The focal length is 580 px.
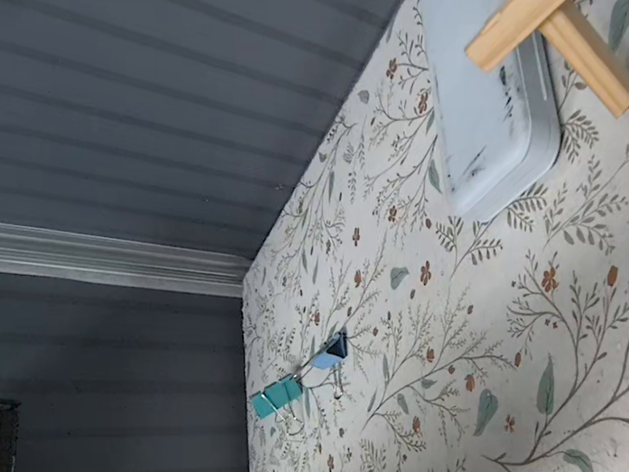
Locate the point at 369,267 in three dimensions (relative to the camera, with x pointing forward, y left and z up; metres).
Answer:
(0.556, -0.054, -0.028)

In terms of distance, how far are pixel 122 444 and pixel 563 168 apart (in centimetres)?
70.6

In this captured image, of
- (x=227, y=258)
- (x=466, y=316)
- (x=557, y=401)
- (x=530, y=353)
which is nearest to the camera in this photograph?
(x=557, y=401)

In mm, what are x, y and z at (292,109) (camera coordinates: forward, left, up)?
(702, 14, 125)

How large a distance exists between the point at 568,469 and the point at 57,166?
26.82 inches

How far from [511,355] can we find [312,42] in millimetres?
388

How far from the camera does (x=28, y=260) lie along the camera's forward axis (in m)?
0.906

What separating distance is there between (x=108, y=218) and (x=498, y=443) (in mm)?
668

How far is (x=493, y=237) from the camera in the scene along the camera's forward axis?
14.90 inches

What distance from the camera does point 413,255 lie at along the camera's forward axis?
0.479 m

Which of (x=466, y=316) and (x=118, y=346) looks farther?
(x=118, y=346)

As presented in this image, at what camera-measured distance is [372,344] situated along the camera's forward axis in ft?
1.741

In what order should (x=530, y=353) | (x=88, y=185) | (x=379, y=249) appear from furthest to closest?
(x=88, y=185), (x=379, y=249), (x=530, y=353)

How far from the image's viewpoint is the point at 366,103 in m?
0.603

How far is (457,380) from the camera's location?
39.6cm

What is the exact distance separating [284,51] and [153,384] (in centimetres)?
47.8

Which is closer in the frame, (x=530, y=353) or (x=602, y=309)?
(x=602, y=309)

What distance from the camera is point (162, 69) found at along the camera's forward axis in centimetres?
66.3

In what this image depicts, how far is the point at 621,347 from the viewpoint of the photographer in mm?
259

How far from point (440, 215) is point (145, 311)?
1.961ft

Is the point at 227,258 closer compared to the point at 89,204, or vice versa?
the point at 89,204

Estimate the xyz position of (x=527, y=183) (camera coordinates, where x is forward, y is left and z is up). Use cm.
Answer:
(33.9, -12.7, 3.1)

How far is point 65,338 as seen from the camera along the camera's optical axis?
2.910 feet
